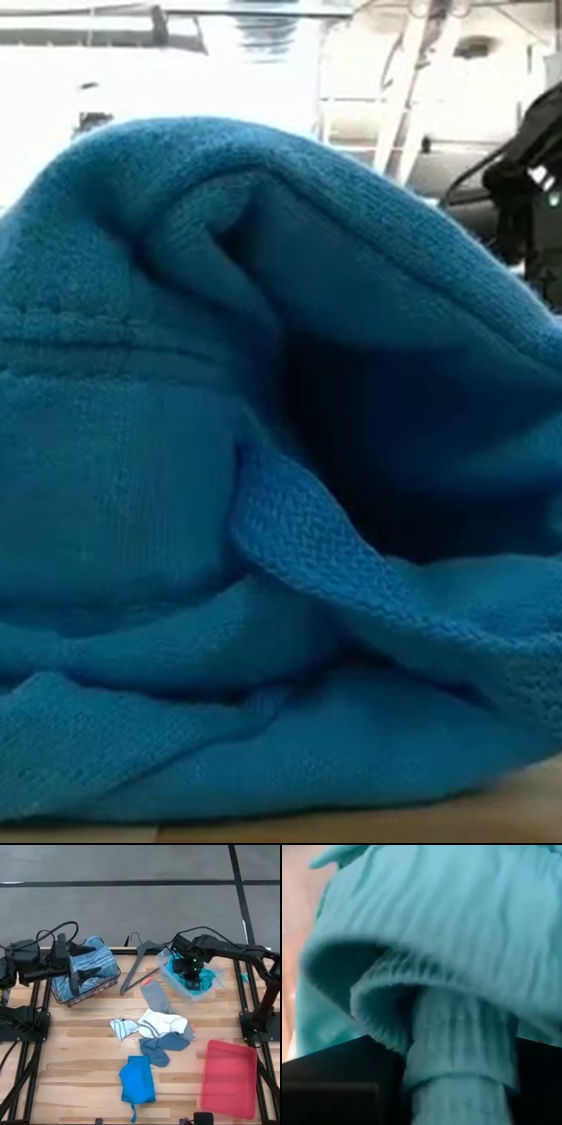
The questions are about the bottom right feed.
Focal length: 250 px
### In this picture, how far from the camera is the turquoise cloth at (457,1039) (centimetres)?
6.6cm

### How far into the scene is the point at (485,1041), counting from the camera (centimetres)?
6.6cm

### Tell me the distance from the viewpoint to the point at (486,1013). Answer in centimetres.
7.2cm

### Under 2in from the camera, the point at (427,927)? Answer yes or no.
no

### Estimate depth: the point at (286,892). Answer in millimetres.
140mm

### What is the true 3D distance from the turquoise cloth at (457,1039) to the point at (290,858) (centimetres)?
13.6cm

